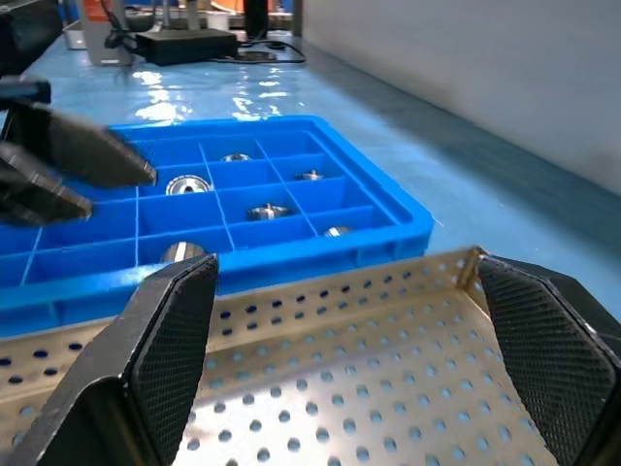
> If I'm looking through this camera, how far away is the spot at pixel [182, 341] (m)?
about 0.075 m
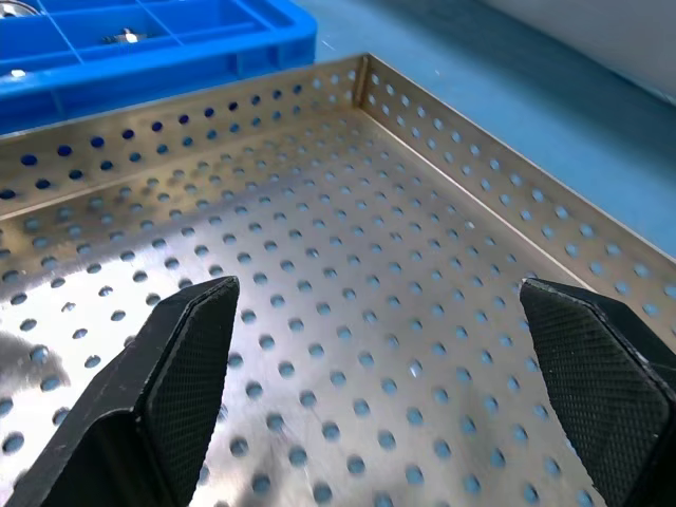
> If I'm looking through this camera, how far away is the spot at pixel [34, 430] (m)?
about 0.140 m
